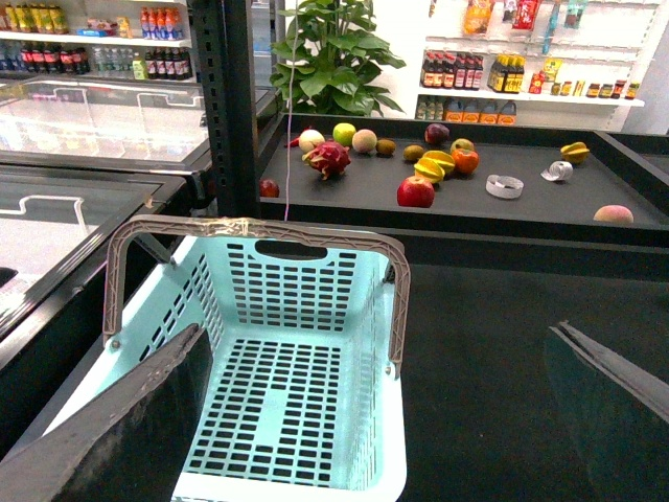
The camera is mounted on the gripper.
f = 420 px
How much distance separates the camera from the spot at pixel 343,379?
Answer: 61.3 cm.
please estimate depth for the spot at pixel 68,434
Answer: 6.4 cm.
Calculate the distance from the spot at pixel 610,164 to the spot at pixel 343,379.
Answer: 129.5 cm.
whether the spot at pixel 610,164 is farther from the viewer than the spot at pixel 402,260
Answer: Yes.
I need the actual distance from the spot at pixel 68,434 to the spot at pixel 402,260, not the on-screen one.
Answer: 33.1 cm.
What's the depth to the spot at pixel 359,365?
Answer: 56.3 cm.
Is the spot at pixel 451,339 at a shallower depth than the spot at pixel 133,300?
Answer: No.
